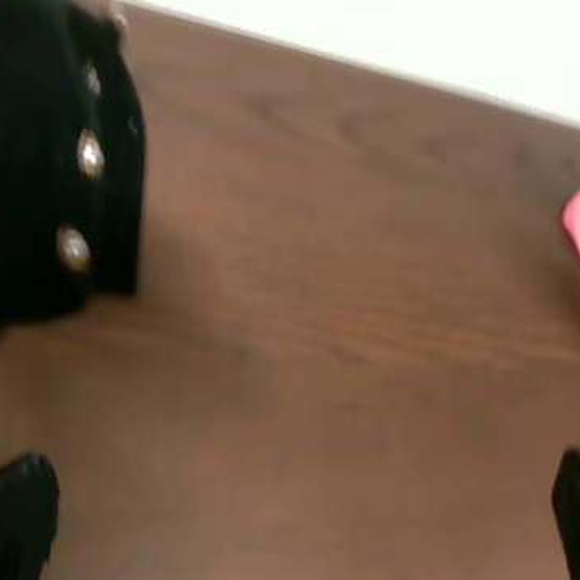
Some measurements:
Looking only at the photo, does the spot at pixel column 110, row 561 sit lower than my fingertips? Yes.
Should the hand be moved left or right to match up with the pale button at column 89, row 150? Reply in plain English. The pale button at column 89, row 150 is positioned to the gripper's left.
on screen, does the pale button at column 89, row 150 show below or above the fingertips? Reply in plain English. The pale button at column 89, row 150 appears above the fingertips in the image.
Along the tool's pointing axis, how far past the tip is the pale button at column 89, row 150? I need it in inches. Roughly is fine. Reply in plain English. Along where the gripper points, the separation between its tips and the pale button at column 89, row 150 is 10 in.
